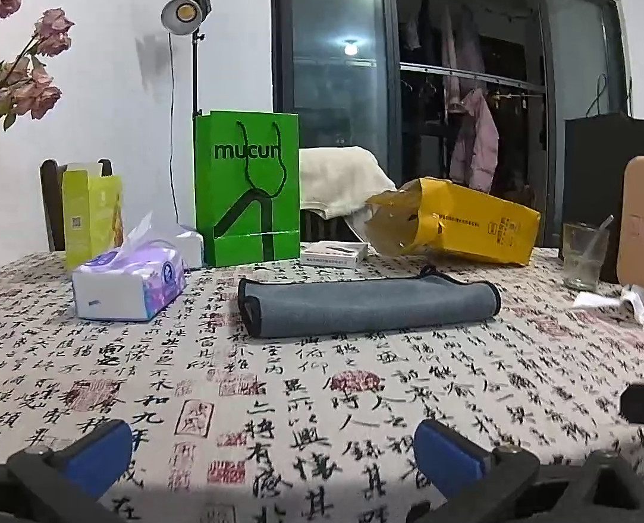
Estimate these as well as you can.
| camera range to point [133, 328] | 18 in |
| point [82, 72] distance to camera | 46 in |
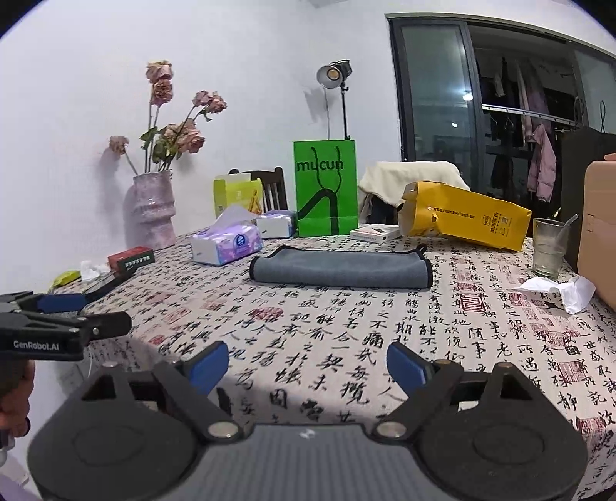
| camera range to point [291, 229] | 32 in |
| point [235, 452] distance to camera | 2 in |
